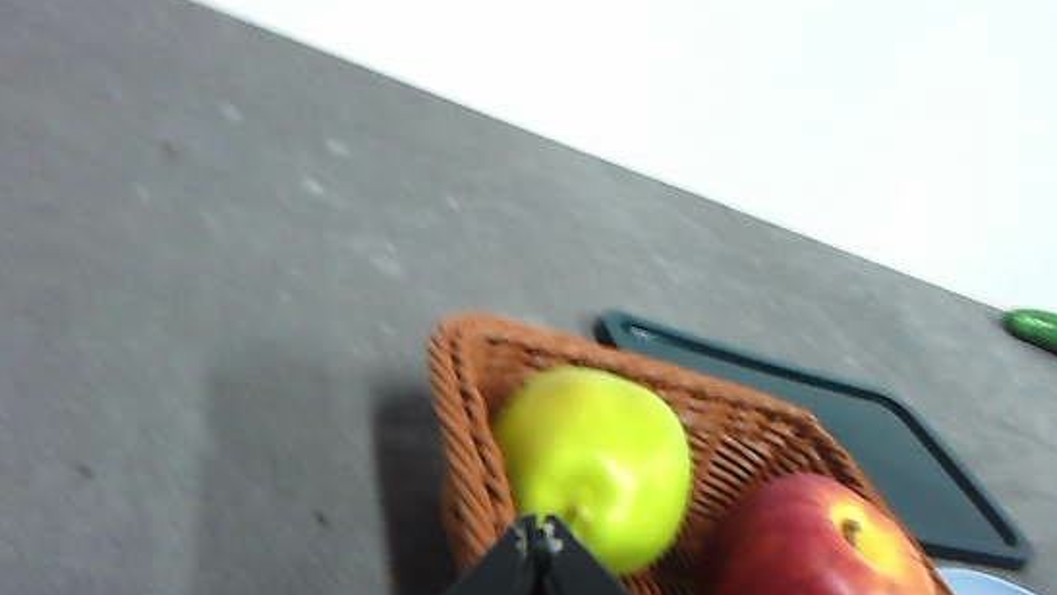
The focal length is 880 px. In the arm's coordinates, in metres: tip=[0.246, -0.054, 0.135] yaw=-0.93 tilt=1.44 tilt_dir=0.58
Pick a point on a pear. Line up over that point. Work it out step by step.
Pear: at (598, 460)
Going straight down, the gripper lands: below the image
Error right in the image ≈ 0.045 m
Error up in the image ≈ 0.117 m
Image right, in the arm's axes = (cos(yaw), sin(yaw)) = (cos(-0.93), sin(-0.93)) = (0.598, -0.802)
Image up, in the arm's axes = (-sin(yaw), cos(yaw)) = (0.802, 0.598)
Move = error right · image right + error up · image up = 0.045 · (0.598, -0.802) + 0.117 · (0.802, 0.598) = (0.121, 0.034) m
New position = tip + move = (0.246, -0.054) + (0.121, 0.034) = (0.367, -0.020) m
Distance to move = √(0.121² + 0.034²) = 0.126 m
Already lined up (within 0.02 m)? 0.126 ≥ 0.02, so no
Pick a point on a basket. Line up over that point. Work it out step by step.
Basket: at (466, 414)
Going straight down, the gripper lands: below the image
Error right in the image ≈ 0.006 m
Error up in the image ≈ 0.133 m
Image right, in the arm's axes = (cos(yaw), sin(yaw)) = (cos(-0.93), sin(-0.93)) = (0.598, -0.802)
Image up, in the arm's axes = (-sin(yaw), cos(yaw)) = (0.802, 0.598)
Move = error right · image right + error up · image up = 0.006 · (0.598, -0.802) + 0.133 · (0.802, 0.598) = (0.110, 0.075) m
New position = tip + move = (0.246, -0.054) + (0.110, 0.075) = (0.356, 0.021) m
Distance to move = √(0.110² + 0.075²) = 0.133 m
Already lined up (within 0.02 m)? 0.133 ≥ 0.02, so no
